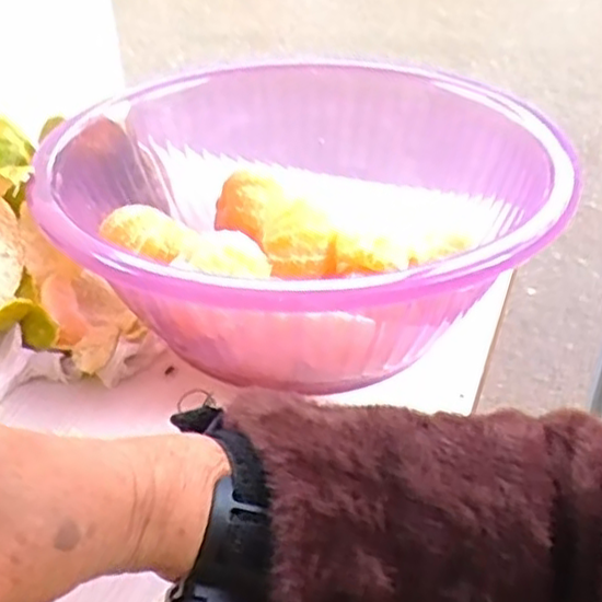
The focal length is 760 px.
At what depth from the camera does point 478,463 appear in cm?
30.1

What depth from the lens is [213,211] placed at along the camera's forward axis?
0.570 meters

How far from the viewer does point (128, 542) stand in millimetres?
245

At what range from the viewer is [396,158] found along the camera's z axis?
583mm

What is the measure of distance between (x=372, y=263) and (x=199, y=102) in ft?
0.639

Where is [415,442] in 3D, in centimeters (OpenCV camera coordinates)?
(4.6, 5.7, 30.1)

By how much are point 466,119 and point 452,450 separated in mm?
287

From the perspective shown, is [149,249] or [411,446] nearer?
[411,446]

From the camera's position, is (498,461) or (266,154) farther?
(266,154)

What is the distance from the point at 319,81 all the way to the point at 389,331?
22.2 cm

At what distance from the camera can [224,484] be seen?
0.266 m

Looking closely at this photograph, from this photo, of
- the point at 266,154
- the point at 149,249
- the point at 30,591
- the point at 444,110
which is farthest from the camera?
the point at 266,154

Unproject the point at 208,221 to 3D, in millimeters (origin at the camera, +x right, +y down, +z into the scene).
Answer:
(-70, -60, 572)

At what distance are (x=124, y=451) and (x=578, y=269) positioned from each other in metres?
1.806

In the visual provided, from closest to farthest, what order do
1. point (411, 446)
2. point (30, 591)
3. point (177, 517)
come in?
point (30, 591), point (177, 517), point (411, 446)

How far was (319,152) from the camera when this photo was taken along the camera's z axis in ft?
2.008

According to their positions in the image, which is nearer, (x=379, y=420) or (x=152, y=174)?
(x=379, y=420)

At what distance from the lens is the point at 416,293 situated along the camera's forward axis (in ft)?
1.115

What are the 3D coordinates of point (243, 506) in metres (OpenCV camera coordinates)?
(-0.020, 0.072, 0.262)

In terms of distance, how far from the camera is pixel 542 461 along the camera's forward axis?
31.3 cm

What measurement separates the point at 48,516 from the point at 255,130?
42.5cm

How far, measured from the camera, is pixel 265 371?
0.417 m

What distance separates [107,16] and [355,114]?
0.223m
